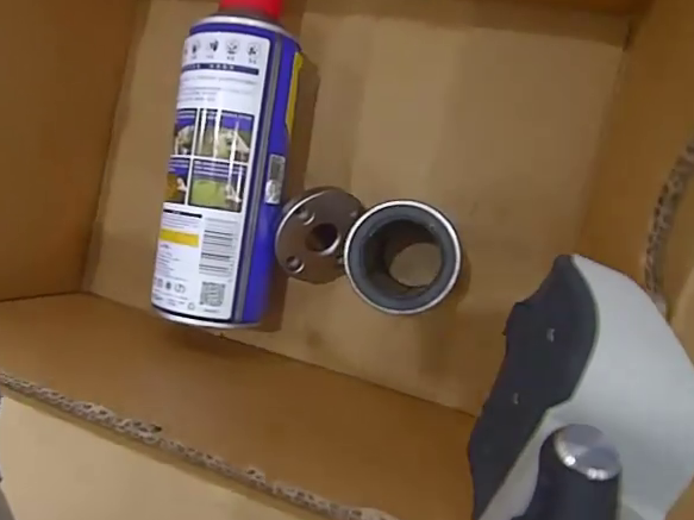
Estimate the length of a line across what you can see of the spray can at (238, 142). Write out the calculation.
True size ≈ 5.9 cm
Opposite edges: (173, 135), (288, 149)
Size in pixels = √((288 - 173)² + (149 - 135)²) = 116 px
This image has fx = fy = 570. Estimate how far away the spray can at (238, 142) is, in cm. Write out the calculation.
Depth = focal length × true size / size in pixels = 570 × 5.9 / 116 = 29.0 cm
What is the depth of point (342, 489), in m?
0.198
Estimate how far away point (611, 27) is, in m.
0.278
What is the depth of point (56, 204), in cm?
34.8
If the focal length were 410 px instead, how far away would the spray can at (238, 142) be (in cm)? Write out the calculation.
Depth = focal length × true size / size in pixels = 410 × 5.9 / 116 = 20.9 cm
